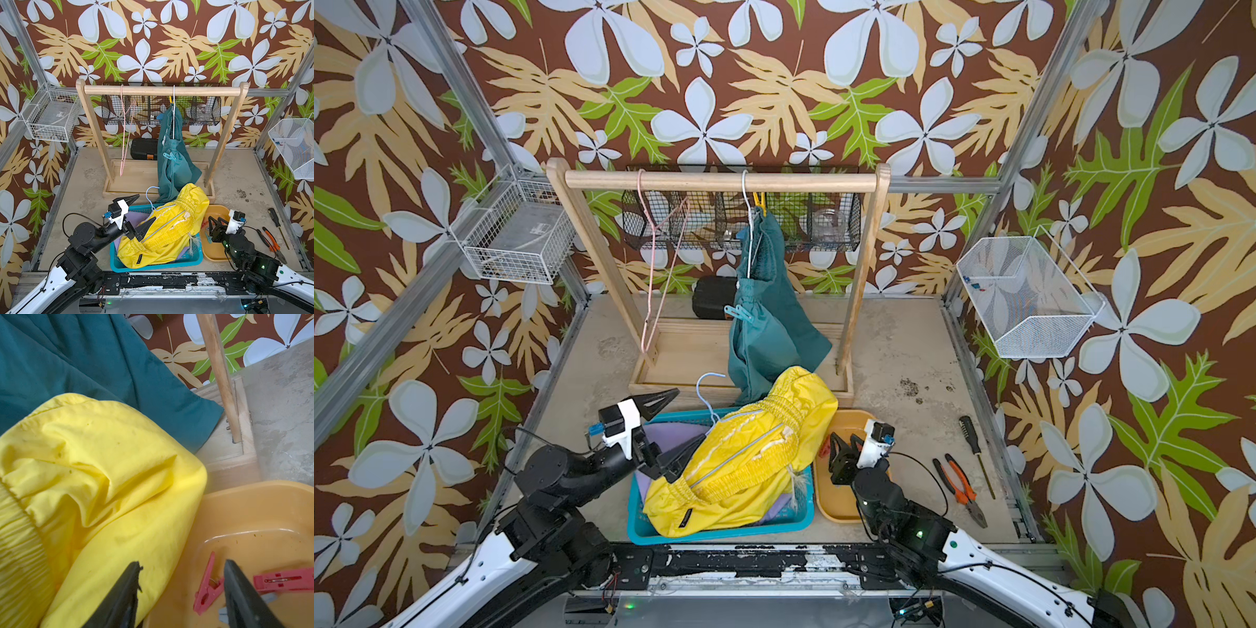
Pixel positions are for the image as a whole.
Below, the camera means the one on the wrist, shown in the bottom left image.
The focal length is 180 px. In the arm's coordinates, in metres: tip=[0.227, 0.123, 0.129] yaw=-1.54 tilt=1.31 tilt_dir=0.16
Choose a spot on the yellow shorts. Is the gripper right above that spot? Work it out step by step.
Yellow shorts: pixel (98, 465)
Going straight down, the gripper lands at: (235, 615)
Gap right in the picture ~ -0.053 m
Gap up in the picture ~ 0.067 m
Picture right, in the arm's axes = (cos(yaw), sin(yaw)) = (cos(-1.54), sin(-1.54)) = (0.031, -1.000)
Picture up, in the arm's axes = (-sin(yaw), cos(yaw)) = (1.000, 0.031)
Move = gap right * picture right + gap up * picture up = -0.053 * (0.031, -1.000) + 0.067 * (1.000, 0.031) = (0.065, 0.055) m
New position = tip + move = (0.227, 0.123) + (0.065, 0.055) = (0.292, 0.178) m
Length of the move = sqrt(0.065**2 + 0.055**2) = 0.085 m
Lined up (within 0.02 m)? 0.085 >= 0.02, so no
